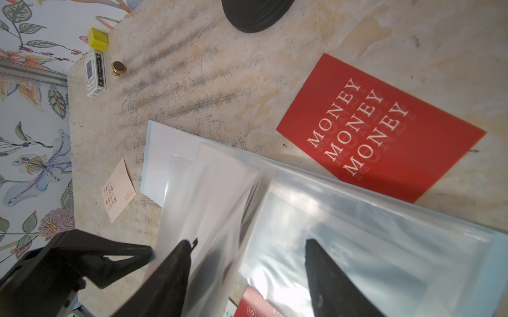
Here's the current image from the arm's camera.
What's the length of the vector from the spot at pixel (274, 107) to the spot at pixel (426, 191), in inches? about 6.4 inches
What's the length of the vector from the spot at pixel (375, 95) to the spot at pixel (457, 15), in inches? about 3.0 inches
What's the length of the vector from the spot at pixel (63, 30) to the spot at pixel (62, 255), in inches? about 20.0 inches
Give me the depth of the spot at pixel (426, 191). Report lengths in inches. about 6.0 inches
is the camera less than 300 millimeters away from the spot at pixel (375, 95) yes
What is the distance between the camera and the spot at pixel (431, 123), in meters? about 0.151 meters
